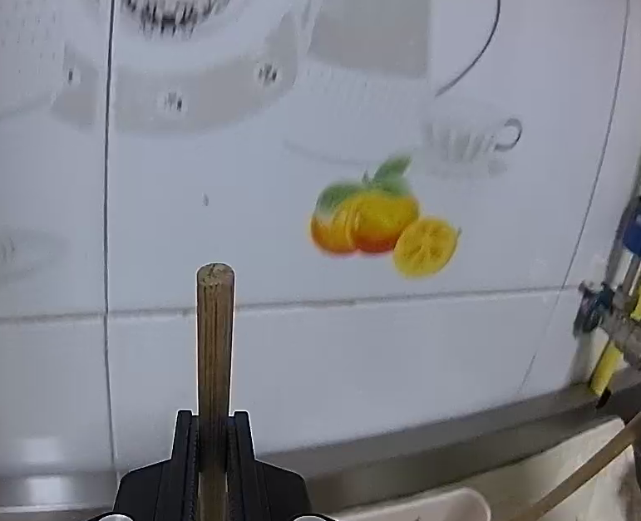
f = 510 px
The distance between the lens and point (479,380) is 357 mm.
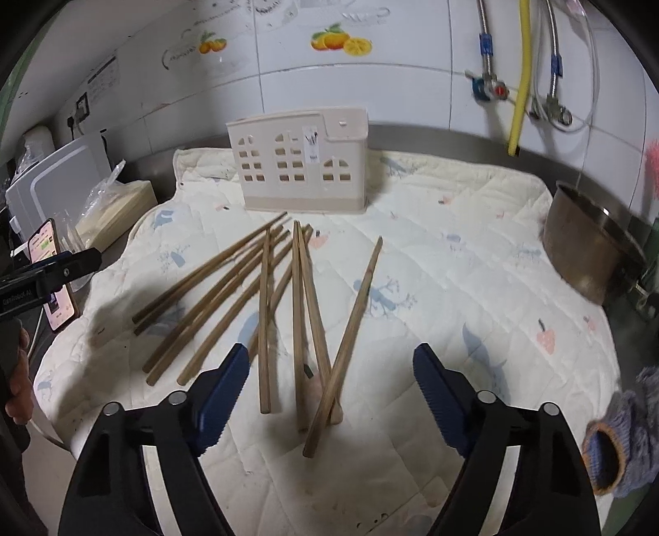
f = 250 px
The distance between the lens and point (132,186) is 408 mm.
